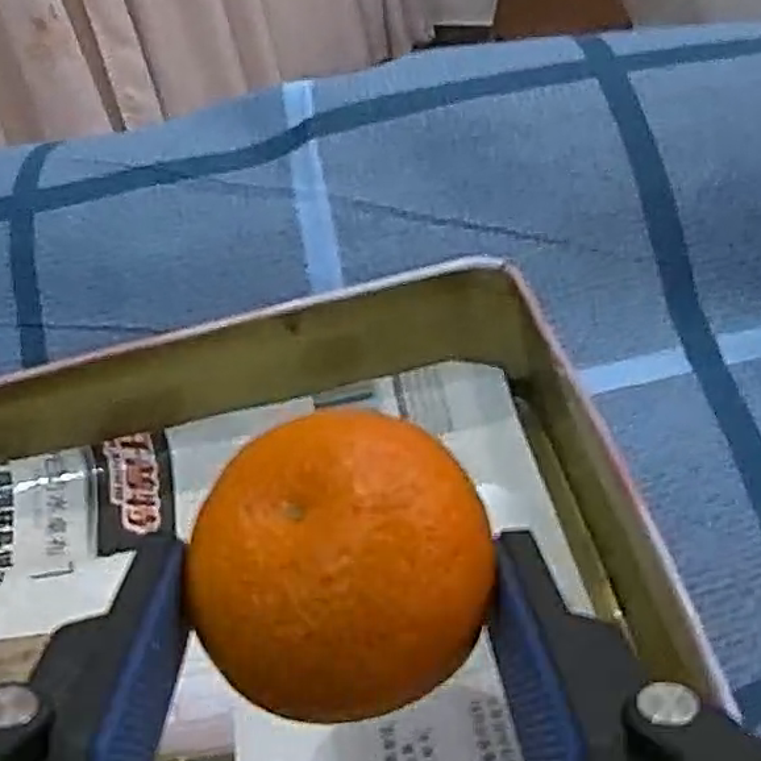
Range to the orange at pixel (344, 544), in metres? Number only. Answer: 0.101
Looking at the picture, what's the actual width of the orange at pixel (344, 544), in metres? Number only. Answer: 0.043
